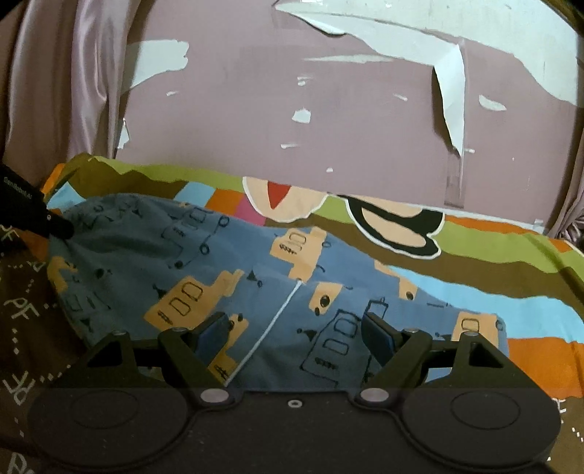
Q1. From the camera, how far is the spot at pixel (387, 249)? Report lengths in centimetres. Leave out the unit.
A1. 28

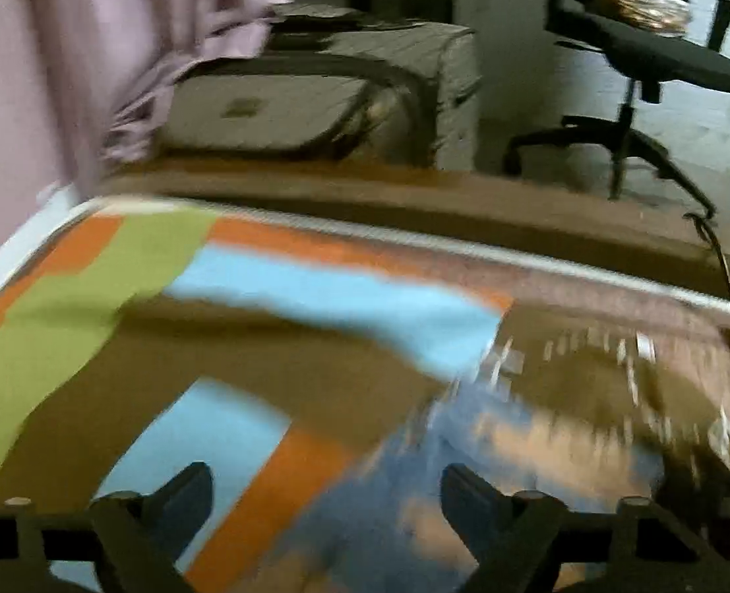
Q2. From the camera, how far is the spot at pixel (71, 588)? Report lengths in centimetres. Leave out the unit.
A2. 5

